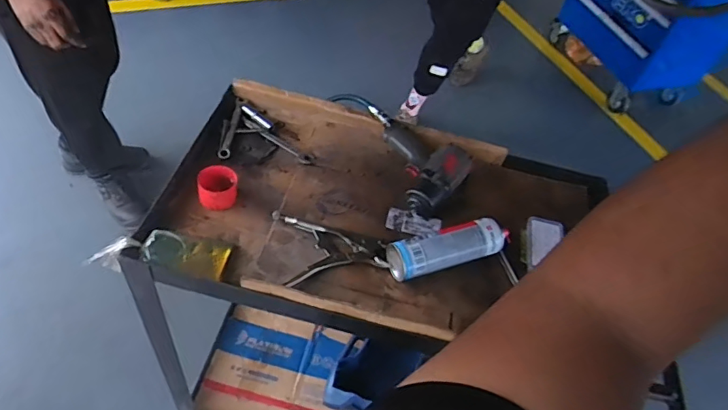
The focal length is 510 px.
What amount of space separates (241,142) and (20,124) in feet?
4.990

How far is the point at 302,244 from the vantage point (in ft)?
2.874

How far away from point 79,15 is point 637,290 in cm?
165.2

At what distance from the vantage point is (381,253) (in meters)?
0.893

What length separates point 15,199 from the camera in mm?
1830

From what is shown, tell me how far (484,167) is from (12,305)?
156.6 cm

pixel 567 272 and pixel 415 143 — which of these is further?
pixel 415 143

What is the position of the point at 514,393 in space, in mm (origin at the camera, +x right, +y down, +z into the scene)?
(66, 83, 224)

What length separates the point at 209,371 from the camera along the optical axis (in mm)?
1465

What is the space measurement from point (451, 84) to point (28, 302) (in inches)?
84.21

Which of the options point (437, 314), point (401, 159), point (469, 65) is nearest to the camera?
point (437, 314)

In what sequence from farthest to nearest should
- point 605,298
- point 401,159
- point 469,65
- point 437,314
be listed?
point 469,65, point 401,159, point 437,314, point 605,298

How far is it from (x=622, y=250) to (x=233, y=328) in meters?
1.432

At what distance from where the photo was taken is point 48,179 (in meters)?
1.881

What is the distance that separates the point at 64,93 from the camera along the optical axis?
149.5cm

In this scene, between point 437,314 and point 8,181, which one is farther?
point 8,181

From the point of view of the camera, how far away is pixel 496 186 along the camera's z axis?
106.8 centimetres

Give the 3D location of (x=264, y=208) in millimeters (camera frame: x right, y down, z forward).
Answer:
(-182, 6, 931)

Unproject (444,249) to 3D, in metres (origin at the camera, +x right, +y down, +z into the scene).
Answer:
(0.134, 0.074, 0.849)

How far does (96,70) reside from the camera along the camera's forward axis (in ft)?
5.103

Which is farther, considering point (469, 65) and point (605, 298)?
point (469, 65)

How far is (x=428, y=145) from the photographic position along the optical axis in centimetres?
102.8

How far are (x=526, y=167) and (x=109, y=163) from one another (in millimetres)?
1416
